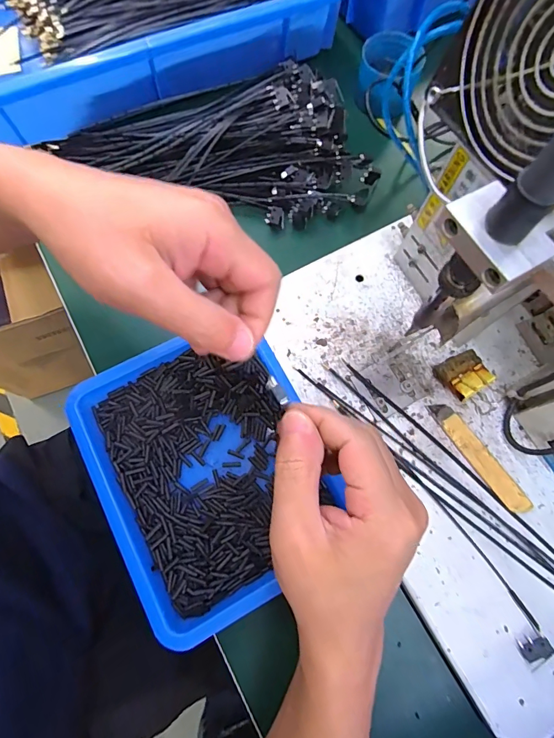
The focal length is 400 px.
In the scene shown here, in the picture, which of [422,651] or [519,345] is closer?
[422,651]

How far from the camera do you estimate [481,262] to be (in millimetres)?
163

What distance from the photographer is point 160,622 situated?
286 millimetres

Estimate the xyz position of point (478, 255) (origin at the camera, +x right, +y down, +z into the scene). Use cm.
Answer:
(8.2, -4.6, 16.4)

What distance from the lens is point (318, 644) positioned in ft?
0.69

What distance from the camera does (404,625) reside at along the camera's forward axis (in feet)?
1.00

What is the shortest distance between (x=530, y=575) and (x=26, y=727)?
0.37 m

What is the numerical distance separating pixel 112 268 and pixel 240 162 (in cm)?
27.6

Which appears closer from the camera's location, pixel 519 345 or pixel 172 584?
pixel 172 584

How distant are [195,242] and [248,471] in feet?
0.68

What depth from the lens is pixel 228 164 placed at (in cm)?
39.9

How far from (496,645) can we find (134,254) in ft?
1.14

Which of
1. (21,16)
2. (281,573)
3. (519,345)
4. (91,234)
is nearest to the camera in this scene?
(91,234)

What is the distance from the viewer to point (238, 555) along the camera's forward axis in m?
0.31

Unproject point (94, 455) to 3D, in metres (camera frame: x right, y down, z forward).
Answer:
(-0.147, 0.070, 0.326)

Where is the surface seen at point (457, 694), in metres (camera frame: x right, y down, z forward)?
(0.131, 0.237, 0.294)

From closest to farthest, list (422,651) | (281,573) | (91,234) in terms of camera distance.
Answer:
(91,234) → (281,573) → (422,651)

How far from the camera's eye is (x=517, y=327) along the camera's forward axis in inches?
14.33

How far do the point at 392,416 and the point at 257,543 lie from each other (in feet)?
0.49

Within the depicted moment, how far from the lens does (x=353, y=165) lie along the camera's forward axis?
405mm

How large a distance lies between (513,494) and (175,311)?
0.29m

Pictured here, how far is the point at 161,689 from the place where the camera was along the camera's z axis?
39.8cm
